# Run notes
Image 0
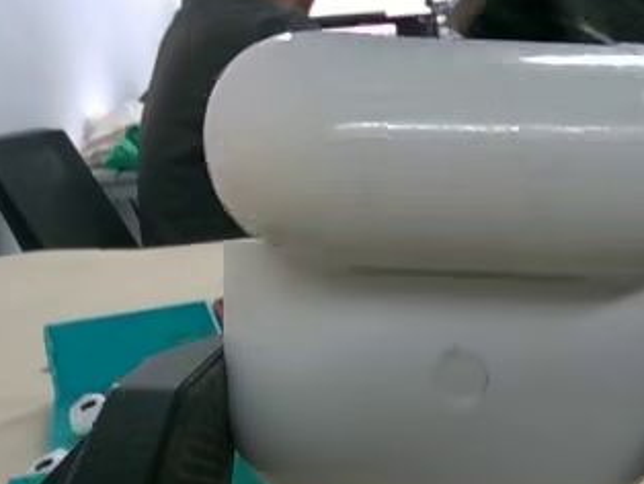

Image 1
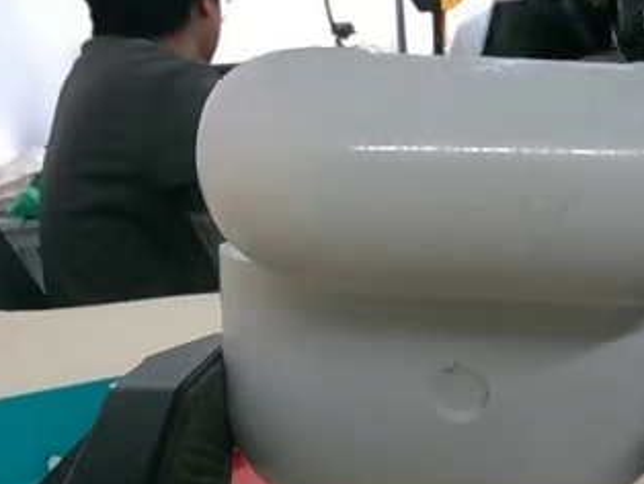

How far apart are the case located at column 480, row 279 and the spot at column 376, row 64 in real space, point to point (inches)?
0.9
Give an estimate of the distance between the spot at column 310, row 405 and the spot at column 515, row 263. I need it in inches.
1.1
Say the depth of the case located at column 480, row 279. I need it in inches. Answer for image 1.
3.0
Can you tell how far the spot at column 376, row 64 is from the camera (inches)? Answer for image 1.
3.2
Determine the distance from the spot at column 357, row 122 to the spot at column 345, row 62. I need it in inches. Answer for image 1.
0.3
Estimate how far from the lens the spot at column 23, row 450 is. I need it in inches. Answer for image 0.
15.2
